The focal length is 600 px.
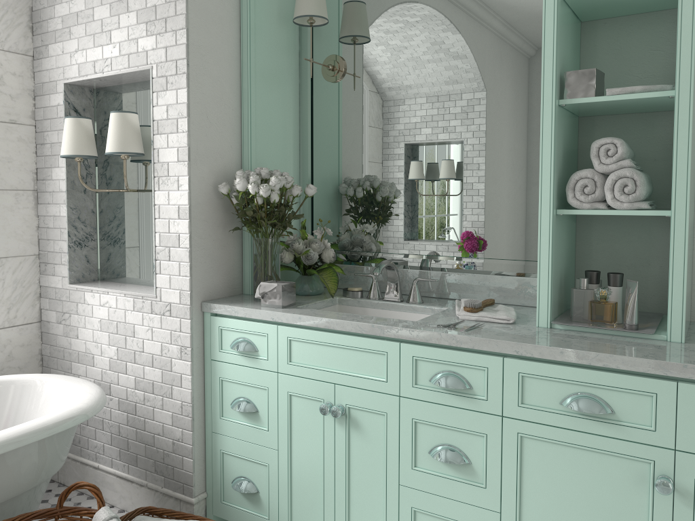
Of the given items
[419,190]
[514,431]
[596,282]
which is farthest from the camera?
[419,190]

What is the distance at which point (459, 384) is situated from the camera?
217 cm

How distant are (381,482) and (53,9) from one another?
2.92 m

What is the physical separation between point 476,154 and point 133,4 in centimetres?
180

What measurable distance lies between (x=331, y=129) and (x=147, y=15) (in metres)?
1.07

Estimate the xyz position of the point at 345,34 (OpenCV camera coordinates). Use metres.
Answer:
(-0.01, -1.07, 3.21)

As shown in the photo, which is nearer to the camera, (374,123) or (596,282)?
(596,282)

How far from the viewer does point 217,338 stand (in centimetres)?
283

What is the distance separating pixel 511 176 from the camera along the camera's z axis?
9.12ft

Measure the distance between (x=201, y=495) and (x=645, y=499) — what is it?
1967mm

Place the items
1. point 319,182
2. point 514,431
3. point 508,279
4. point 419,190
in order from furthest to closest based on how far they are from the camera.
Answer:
point 319,182, point 419,190, point 508,279, point 514,431

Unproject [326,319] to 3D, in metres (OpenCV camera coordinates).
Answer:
(-0.09, 0.35, 2.48)

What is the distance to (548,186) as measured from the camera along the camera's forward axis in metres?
2.27

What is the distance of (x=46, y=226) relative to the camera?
3379mm

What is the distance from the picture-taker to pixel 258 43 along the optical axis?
307cm

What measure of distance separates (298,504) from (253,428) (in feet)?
1.26

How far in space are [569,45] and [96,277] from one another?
2.73 metres

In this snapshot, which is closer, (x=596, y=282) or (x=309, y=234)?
(x=596, y=282)

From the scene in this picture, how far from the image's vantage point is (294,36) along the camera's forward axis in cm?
332

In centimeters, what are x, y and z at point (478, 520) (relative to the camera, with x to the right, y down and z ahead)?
(47, 104, 218)

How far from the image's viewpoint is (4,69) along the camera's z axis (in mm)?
3232

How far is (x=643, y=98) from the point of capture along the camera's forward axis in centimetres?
214

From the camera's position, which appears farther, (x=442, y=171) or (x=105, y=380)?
(x=105, y=380)
